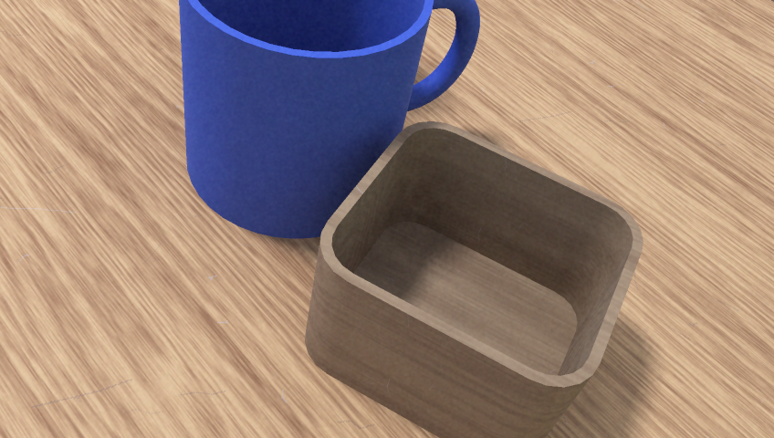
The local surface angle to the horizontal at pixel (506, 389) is 90°.
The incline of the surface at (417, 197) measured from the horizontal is 90°.
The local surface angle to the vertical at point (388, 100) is 0°.
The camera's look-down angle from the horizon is 48°.
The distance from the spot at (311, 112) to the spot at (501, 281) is 0.10 m.
